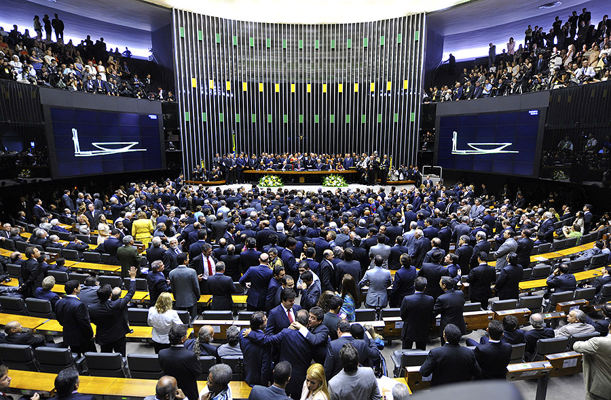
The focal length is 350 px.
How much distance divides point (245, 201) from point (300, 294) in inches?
173

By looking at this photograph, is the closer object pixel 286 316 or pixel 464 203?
pixel 286 316

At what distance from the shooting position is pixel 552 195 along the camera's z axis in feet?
43.8

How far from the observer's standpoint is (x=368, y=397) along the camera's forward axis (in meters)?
2.72

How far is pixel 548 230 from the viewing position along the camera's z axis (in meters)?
9.06

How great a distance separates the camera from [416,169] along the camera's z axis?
61.5ft

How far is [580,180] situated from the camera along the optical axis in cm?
1201

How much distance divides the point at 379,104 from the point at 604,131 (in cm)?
1176

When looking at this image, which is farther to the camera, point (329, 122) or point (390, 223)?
point (329, 122)

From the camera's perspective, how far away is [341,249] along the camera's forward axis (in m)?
5.85

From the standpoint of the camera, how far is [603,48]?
1262cm

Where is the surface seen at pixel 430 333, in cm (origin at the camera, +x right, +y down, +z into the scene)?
(173, 186, 491)

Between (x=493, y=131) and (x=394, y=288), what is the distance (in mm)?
13777

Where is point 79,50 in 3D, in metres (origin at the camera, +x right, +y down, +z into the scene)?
(-11.35, -7.52, 17.80)

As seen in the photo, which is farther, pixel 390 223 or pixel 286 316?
pixel 390 223

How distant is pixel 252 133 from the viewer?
2133 cm

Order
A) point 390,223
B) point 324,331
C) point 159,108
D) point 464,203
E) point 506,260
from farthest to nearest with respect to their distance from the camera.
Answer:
point 159,108, point 464,203, point 390,223, point 506,260, point 324,331

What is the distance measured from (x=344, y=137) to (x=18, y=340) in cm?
1946

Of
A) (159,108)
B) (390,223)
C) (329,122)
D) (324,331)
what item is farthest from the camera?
(329,122)

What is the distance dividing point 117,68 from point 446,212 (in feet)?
57.3

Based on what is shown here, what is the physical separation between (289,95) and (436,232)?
16229 millimetres

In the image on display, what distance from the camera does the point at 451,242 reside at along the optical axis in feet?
31.5

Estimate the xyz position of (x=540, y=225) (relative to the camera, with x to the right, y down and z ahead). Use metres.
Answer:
(6.44, 0.70, 9.73)
